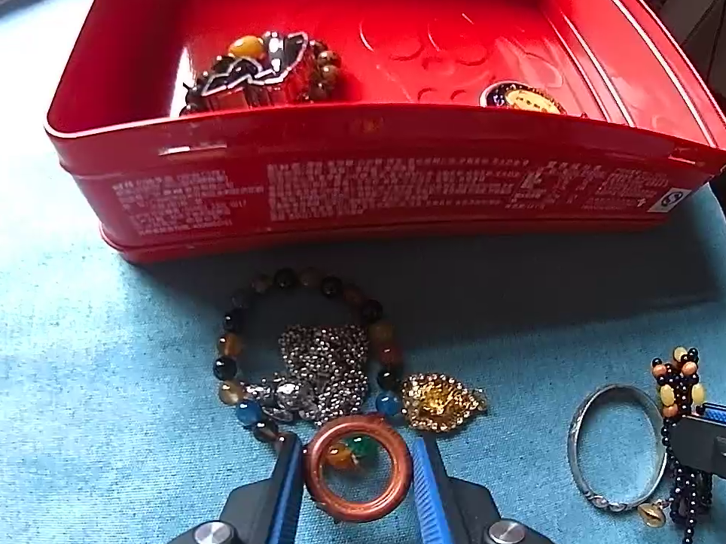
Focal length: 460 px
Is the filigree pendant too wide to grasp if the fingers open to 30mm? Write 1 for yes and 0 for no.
0
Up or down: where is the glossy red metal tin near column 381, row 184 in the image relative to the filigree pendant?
up
